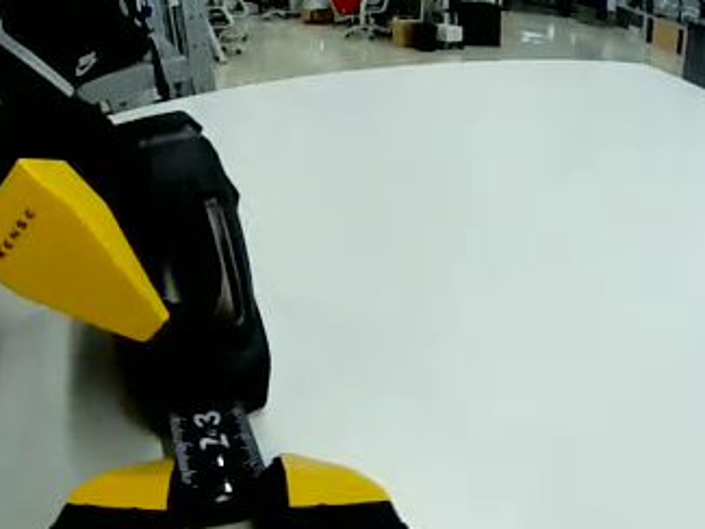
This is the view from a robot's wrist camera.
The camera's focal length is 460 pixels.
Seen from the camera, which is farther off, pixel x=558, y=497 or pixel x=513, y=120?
Pixel x=513, y=120.

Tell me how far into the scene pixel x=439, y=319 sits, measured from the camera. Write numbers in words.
Nineteen centimetres.

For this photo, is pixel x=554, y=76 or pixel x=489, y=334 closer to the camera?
Pixel x=489, y=334.

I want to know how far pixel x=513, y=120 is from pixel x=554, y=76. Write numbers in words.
Twenty-five centimetres.

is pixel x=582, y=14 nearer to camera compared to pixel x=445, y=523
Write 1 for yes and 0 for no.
0

